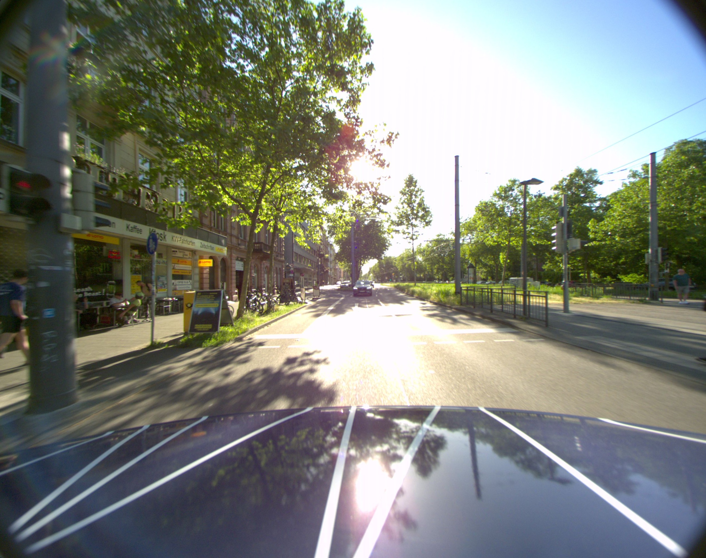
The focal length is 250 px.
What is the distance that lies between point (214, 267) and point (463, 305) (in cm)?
1612

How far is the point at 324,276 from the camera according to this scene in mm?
76015

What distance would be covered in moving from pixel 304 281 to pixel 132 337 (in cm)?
3788

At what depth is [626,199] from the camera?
72.0 ft

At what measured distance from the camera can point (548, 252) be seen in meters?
36.1

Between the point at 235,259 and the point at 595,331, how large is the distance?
68.8 feet

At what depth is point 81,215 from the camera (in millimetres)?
3481

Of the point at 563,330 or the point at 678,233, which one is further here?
the point at 678,233

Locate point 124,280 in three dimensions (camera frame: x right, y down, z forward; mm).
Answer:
(-9516, -63, 10282)

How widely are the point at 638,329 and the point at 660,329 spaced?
0.67 m

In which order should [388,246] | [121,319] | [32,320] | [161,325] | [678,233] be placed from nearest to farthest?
1. [32,320]
2. [121,319]
3. [161,325]
4. [678,233]
5. [388,246]

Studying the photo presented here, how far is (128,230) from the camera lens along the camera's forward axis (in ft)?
27.7

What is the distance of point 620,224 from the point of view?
74.4 feet

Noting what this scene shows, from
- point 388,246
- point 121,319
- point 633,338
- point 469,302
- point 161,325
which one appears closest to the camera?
point 633,338

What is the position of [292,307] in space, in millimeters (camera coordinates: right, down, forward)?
(-3802, 1556, 15136)

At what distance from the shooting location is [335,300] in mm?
21383

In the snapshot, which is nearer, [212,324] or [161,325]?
[212,324]

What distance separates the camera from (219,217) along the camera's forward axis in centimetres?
682

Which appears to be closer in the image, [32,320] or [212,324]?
[32,320]

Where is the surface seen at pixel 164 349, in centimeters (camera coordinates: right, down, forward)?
(-513, 182, 672)

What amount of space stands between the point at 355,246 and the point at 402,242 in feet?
45.5

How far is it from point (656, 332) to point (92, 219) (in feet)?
42.5

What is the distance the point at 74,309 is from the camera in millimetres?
8119
